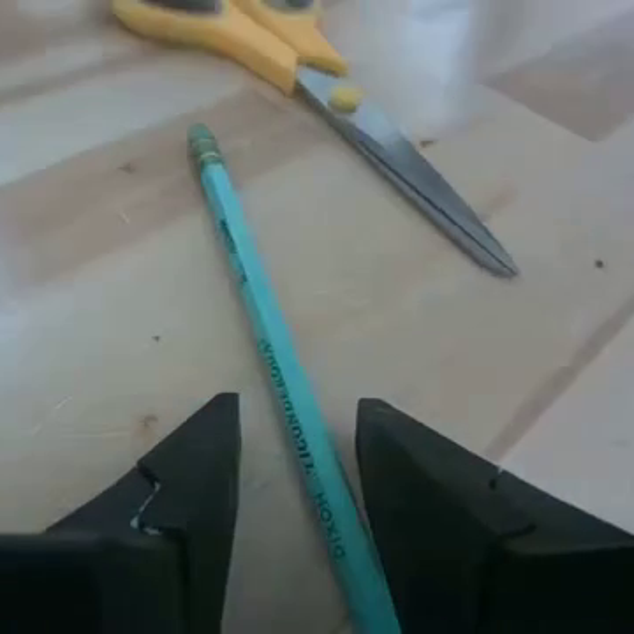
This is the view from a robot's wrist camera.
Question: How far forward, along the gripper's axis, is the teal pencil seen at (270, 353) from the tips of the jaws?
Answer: 0.6 centimeters

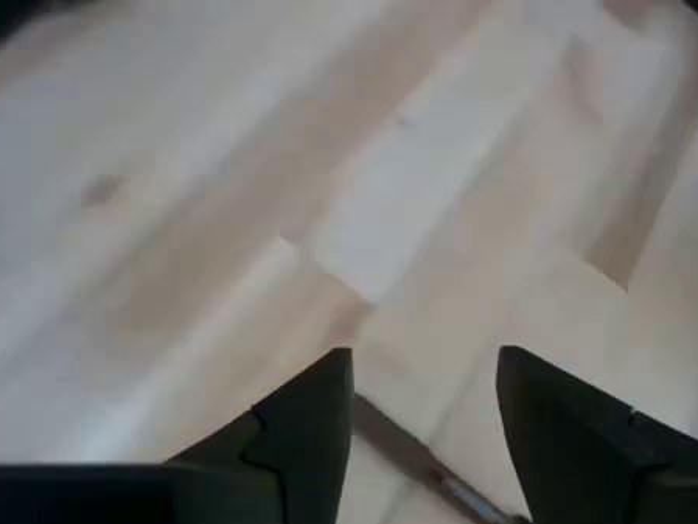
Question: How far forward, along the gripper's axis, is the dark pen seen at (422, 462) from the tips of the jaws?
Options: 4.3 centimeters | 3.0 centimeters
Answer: 4.3 centimeters

